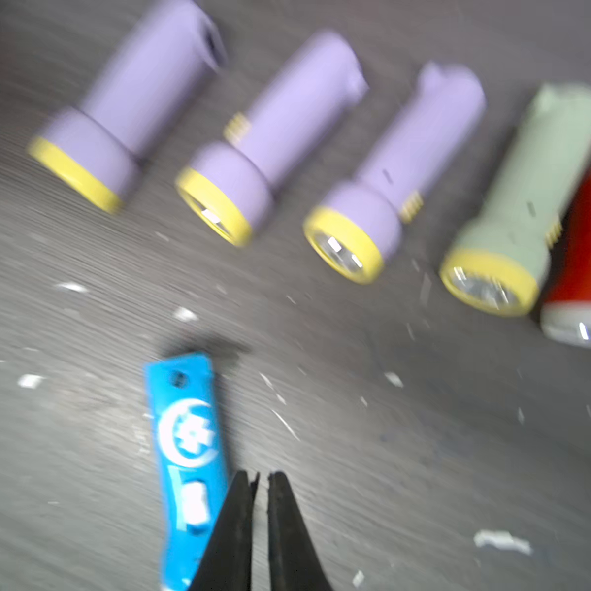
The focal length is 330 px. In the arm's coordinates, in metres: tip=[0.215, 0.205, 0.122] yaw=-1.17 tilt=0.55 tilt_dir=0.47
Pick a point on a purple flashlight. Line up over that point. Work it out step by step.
Purple flashlight: at (354, 224)
Going straight down, the gripper lands at: (276, 402)
Offset right in the picture ~ 0.039 m
Offset up in the picture ~ 0.090 m
Picture right, in the arm's axes = (cos(yaw), sin(yaw)) = (cos(-1.17), sin(-1.17)) = (0.390, -0.921)
Picture up, in the arm's axes = (-sin(yaw), cos(yaw)) = (0.921, 0.390)
Move = offset right * picture right + offset up * picture up = 0.039 * (0.390, -0.921) + 0.090 * (0.921, 0.390) = (0.098, -0.001) m
New position = tip + move = (0.215, 0.205) + (0.098, -0.001) = (0.313, 0.204) m
Length of the move = sqrt(0.098**2 + (-0.001)**2) = 0.098 m
Lined up before the move (within 0.02 m)? 0.098 >= 0.02, so no
